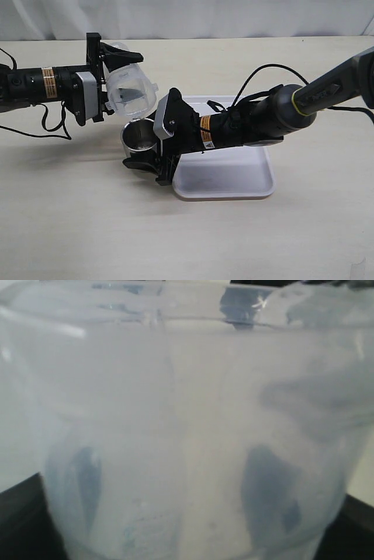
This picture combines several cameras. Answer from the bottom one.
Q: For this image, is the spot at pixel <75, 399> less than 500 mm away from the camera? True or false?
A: True.
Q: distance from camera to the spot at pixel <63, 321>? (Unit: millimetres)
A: 270
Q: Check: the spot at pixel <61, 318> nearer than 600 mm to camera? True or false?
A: True.
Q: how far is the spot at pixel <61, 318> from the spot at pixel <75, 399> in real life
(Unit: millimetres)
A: 87
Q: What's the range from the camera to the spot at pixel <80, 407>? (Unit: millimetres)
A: 238
